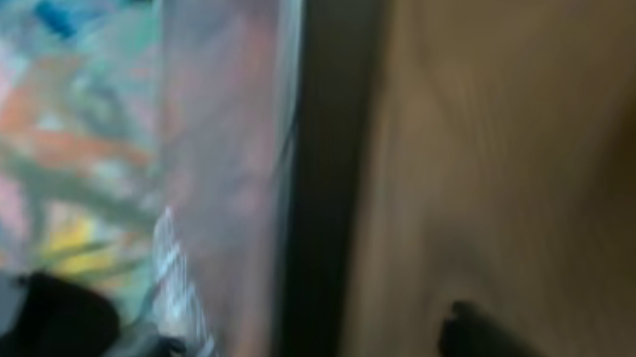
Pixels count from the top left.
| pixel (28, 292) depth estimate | 30.2 centimetres |
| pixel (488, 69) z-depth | 37.7 centimetres |
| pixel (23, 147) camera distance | 96.5 centimetres |
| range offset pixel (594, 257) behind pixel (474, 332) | 15.6 centimetres |
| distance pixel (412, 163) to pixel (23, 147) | 82.9 centimetres |
